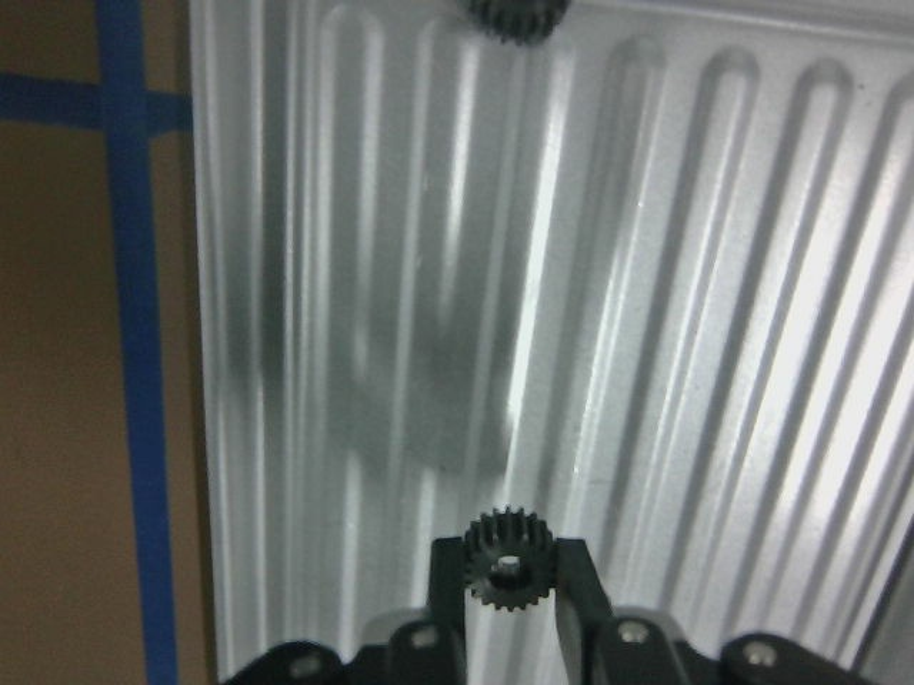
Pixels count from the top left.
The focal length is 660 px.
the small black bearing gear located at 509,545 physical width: 0.020 metres.
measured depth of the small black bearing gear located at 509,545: 0.146 metres.
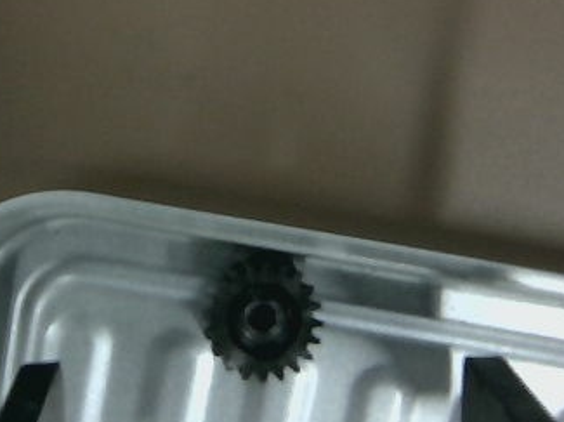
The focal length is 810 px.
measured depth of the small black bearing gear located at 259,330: 0.147 metres.
